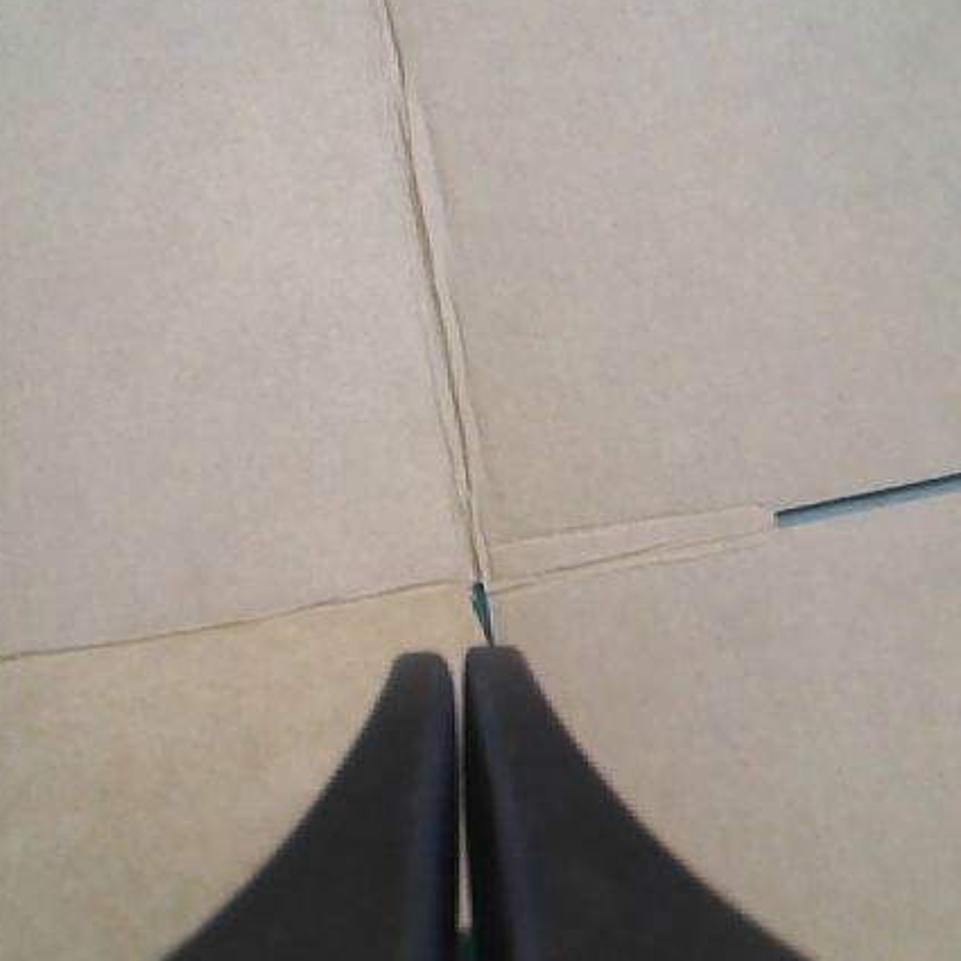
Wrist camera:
gripper lateral delta to the creases seen at column 478, row 575:
Right by 0.5 cm
TCP approach distance the creases seen at column 478, row 575:
8.8 cm
